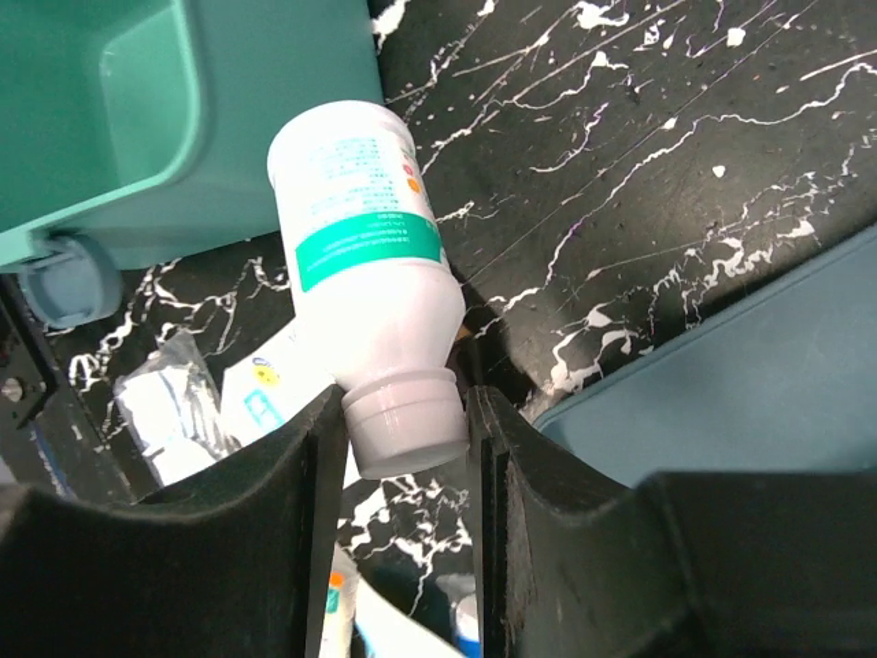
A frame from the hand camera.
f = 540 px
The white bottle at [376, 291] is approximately 4 cm in width.
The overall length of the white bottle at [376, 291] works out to 10 cm.
